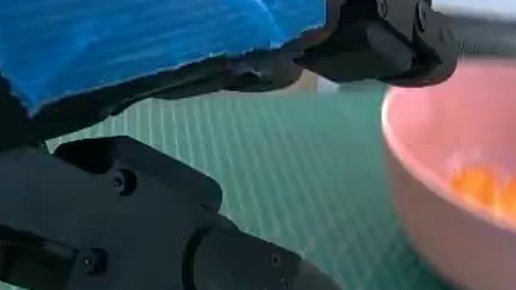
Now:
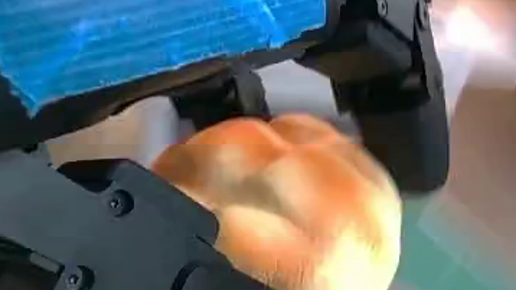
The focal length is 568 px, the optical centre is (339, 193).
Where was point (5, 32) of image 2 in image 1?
on the gripper
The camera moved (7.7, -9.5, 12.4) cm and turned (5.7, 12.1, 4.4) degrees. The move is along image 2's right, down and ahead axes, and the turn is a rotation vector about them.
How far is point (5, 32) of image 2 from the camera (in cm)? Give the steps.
In image 1: it moves with the camera, so can't triangulate
Depth by eye: about 5.1 cm
